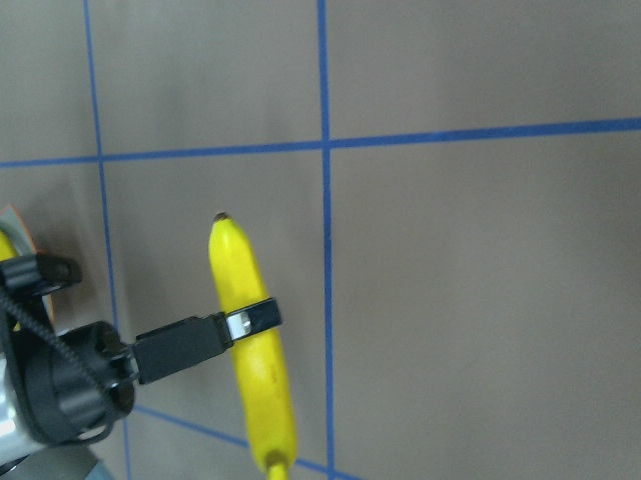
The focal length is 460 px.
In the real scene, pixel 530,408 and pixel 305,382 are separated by 25.8cm, point to point.
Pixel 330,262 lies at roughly 53.6cm from the camera.
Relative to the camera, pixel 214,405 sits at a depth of 66.7cm.
